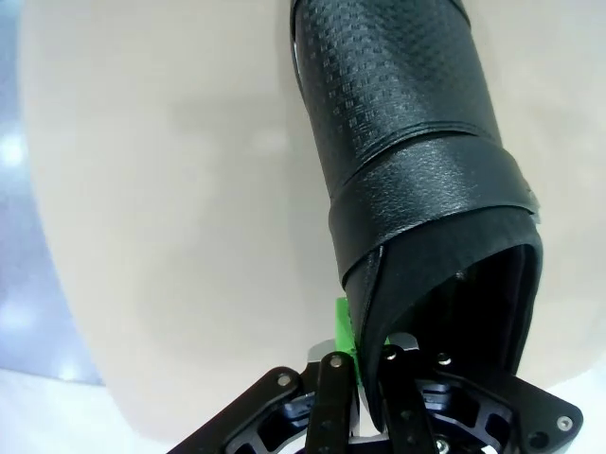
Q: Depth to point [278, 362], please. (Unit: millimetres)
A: approx. 264 millimetres
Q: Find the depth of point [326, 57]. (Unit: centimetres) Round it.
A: approx. 11 centimetres
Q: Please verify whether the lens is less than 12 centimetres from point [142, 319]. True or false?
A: false
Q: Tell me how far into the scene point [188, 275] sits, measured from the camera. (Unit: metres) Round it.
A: approx. 0.23 metres
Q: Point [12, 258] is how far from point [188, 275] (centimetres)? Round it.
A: approx. 154 centimetres
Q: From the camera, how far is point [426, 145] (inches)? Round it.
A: approx. 4 inches
